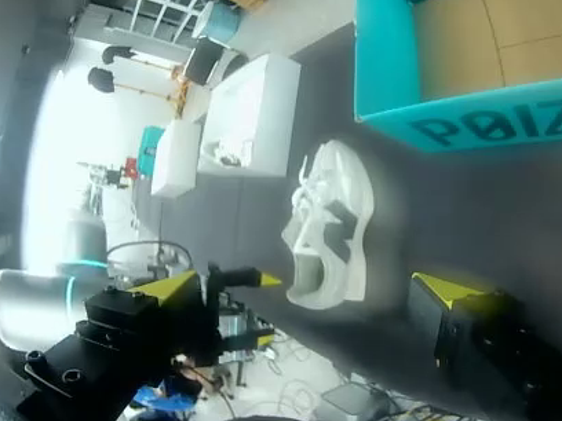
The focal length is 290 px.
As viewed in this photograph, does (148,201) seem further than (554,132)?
Yes

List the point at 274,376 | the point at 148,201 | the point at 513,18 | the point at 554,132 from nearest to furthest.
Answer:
the point at 554,132 → the point at 513,18 → the point at 274,376 → the point at 148,201

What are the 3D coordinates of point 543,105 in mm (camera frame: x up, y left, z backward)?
(81, -222, -159)

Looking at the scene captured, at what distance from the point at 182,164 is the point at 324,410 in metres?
1.286

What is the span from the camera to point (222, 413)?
2.657 m

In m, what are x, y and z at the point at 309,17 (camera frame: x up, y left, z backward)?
(1.557, -0.201, -1.973)

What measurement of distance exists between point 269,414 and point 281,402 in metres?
0.279

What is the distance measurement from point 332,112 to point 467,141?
319 millimetres

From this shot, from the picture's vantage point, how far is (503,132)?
0.789 feet

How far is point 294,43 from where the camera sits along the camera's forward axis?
83.03 inches

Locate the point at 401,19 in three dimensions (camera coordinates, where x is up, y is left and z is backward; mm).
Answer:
(300, -189, -360)

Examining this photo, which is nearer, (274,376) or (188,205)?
(188,205)

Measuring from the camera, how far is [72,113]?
11.623 ft

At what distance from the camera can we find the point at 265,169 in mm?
645

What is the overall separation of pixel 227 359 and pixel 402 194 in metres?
2.171

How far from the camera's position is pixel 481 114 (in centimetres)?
21.3

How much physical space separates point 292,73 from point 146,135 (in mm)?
1559

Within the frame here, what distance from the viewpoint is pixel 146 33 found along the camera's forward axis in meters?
3.964

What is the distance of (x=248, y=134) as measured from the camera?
2.603 ft

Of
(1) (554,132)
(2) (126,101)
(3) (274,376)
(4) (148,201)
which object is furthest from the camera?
(2) (126,101)

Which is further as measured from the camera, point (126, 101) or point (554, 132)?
point (126, 101)

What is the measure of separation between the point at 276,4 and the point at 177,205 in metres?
2.367

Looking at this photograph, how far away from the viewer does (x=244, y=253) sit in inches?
32.16
